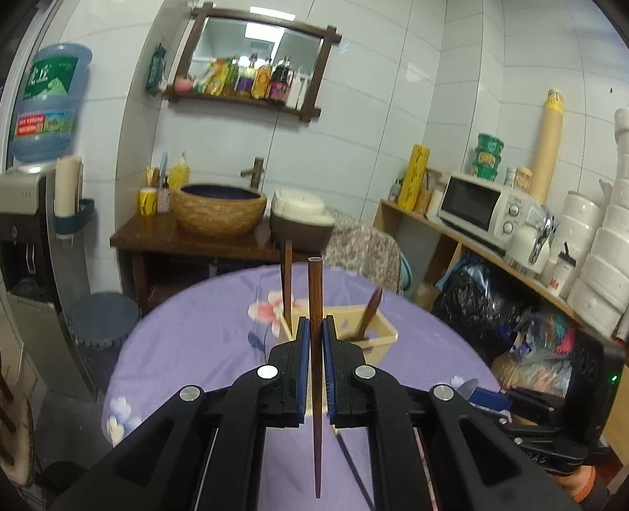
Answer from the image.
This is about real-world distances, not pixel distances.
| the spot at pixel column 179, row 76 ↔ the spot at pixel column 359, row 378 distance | 132.5 centimeters |
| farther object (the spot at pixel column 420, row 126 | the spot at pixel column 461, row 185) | The spot at pixel column 420, row 126 |
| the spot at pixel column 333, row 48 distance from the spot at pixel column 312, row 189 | 81.4 centimeters |
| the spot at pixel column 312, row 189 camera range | 131.4 centimeters |
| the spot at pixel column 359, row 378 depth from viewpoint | 7.5 centimeters |
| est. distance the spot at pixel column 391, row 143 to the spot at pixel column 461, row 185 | 51.5 centimeters |
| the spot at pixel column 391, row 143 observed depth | 132.4 centimeters |
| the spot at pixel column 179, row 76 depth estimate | 82.6 centimeters |
